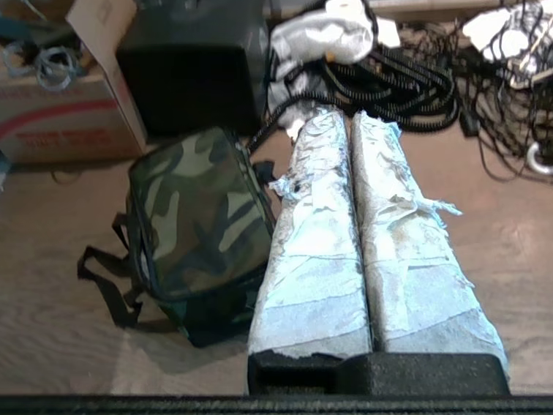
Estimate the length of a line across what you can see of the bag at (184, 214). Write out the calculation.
Actual size ≈ 34.3 cm
Endpoints: (154, 331), (207, 129)
Apparent size = √((207 - 154)² + (331 - 129)²) = 209 px
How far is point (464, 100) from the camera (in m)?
1.036
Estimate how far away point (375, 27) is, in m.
1.184
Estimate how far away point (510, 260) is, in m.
0.800
